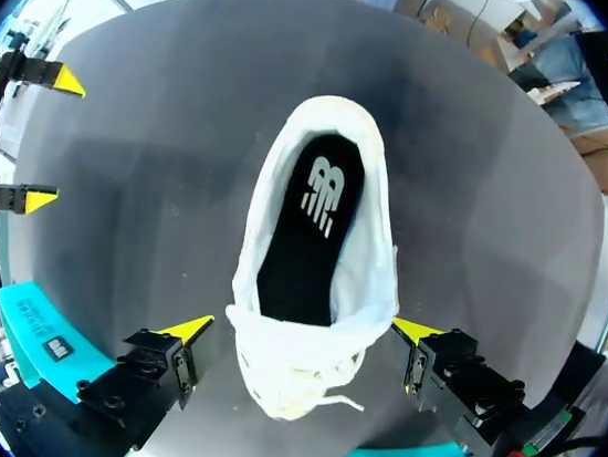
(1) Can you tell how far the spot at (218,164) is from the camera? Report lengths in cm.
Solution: 22.6 cm.
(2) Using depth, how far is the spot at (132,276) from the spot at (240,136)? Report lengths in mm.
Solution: 219 mm.
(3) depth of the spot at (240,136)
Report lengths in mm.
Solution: 224 mm.
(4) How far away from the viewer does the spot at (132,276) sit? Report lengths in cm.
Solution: 23.6 cm.
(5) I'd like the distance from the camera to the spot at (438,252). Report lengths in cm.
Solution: 22.4 cm.
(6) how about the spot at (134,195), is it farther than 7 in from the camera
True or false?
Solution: True.
